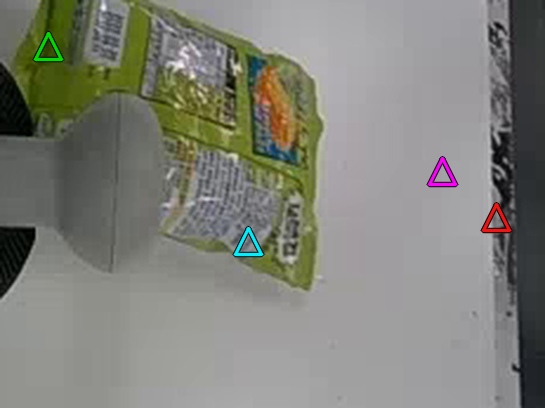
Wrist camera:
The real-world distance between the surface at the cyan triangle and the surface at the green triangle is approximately 16.6 cm.
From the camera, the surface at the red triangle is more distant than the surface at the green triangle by 175.3 cm.
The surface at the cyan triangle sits 32.7 cm from the camera.
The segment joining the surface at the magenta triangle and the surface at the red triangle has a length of 160.6 cm.
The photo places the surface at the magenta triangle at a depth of 53.7 cm.
